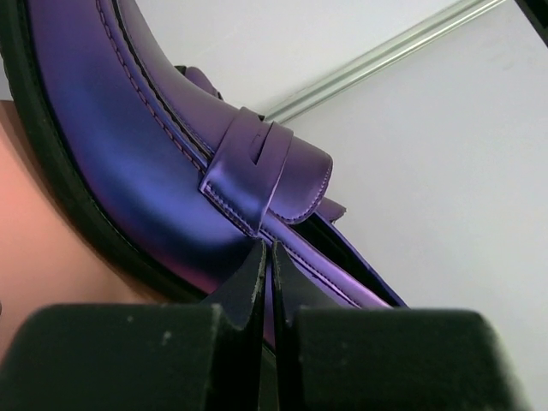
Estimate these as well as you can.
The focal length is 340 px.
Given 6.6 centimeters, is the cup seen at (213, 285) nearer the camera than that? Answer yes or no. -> I can't find the cup in this picture.
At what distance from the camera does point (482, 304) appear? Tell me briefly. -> Point (482, 304) appears at a camera distance of 54.5 centimeters.
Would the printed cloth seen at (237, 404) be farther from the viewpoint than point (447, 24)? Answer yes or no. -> I can't tell, because I don't see any printed cloth.
